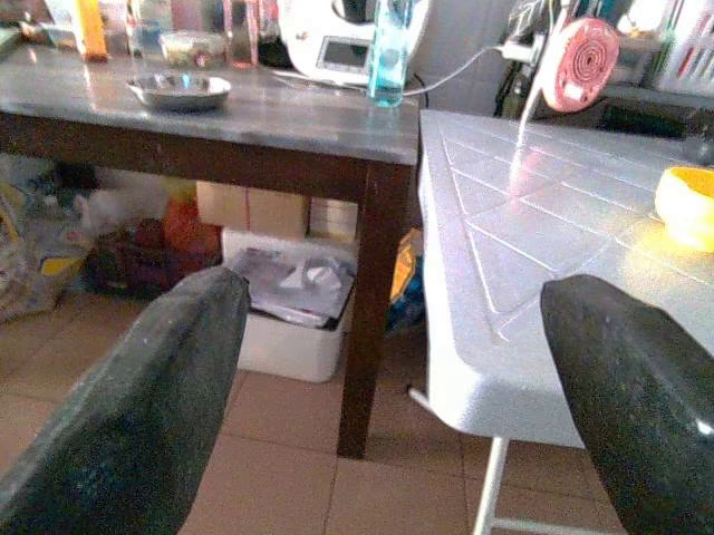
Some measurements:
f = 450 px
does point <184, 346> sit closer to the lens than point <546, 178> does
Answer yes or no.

yes

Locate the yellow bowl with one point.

<685, 204>

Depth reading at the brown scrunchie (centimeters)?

I can't find the brown scrunchie in this picture.

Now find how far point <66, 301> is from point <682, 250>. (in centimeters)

Estimated: 147.0 centimeters.

